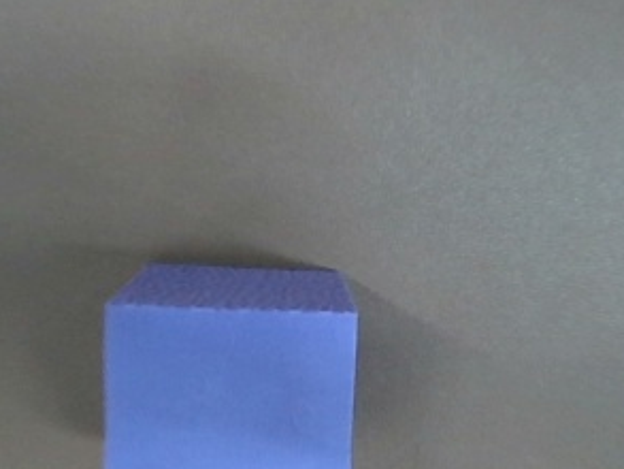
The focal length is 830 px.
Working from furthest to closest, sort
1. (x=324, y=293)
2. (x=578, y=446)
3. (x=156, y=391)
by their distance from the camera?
(x=578, y=446), (x=324, y=293), (x=156, y=391)

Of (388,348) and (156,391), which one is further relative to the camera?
(388,348)

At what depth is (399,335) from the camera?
0.254 m

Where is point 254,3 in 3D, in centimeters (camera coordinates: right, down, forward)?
(-1.7, -6.8, 23.9)

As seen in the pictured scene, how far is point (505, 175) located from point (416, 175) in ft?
0.088

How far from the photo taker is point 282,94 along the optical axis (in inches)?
9.56

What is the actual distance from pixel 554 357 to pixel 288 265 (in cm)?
8.6

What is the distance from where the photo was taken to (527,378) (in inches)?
10.13

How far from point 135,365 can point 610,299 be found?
0.481ft

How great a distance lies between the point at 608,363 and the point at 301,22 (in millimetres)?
139

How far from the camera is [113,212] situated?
0.807 ft

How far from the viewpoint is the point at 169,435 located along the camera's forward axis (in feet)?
0.633

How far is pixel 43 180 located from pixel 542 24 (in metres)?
0.155

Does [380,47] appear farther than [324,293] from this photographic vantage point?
Yes

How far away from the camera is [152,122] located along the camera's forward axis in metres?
0.243

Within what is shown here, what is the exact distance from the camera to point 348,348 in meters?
0.192

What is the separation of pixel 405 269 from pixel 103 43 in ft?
0.369

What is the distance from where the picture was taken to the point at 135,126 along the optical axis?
0.243 meters

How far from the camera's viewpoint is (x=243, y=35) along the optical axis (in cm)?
24.0

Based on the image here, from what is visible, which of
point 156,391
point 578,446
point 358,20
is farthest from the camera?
point 578,446

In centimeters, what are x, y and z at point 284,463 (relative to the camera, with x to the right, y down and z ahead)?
(-0.7, 5.3, 19.4)

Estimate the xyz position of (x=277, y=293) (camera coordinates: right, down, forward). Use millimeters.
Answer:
(-9, 15, 211)
